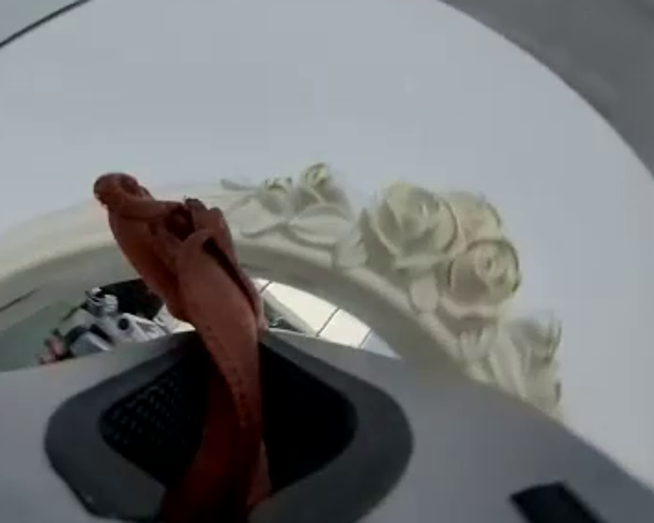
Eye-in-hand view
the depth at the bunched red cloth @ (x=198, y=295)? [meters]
I'd say 0.090 meters.

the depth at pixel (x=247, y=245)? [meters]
I'd say 0.164 meters.

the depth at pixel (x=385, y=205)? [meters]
I'd say 0.162 meters.

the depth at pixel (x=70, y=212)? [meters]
I'd say 0.143 meters.

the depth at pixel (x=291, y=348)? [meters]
I'd say 0.095 meters.

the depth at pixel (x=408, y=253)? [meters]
I'd say 0.160 meters.

